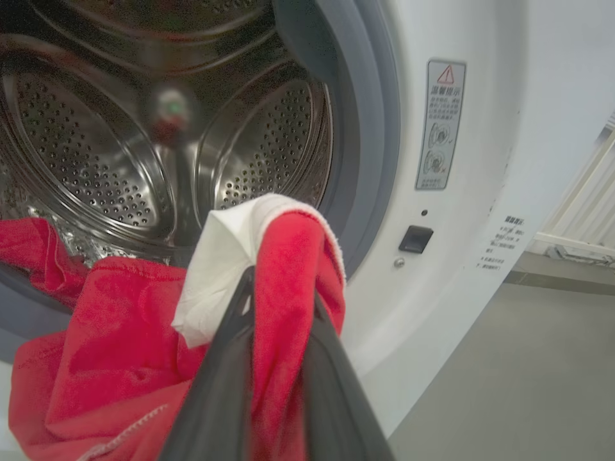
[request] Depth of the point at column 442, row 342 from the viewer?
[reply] around 27.3cm
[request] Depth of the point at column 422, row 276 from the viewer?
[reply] around 25.5cm
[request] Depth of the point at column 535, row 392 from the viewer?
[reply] around 96.4cm
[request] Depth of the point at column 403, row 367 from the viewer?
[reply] around 28.2cm
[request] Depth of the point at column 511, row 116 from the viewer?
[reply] around 19.1cm
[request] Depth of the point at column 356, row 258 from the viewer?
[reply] around 24.5cm
